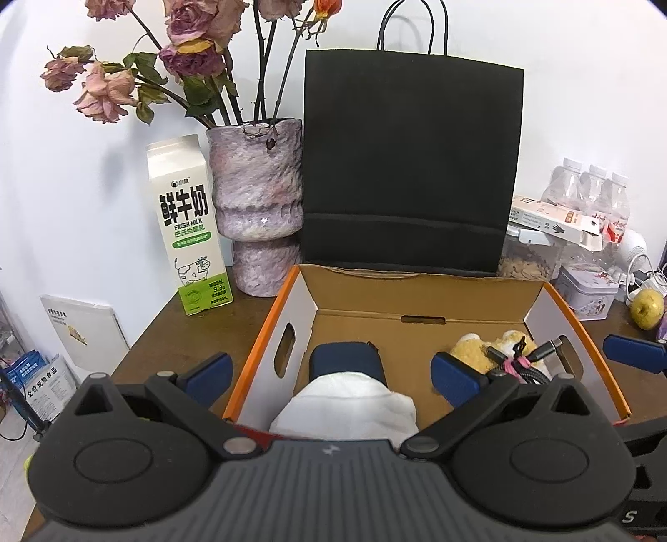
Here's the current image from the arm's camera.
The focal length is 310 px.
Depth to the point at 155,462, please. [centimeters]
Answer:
4.7
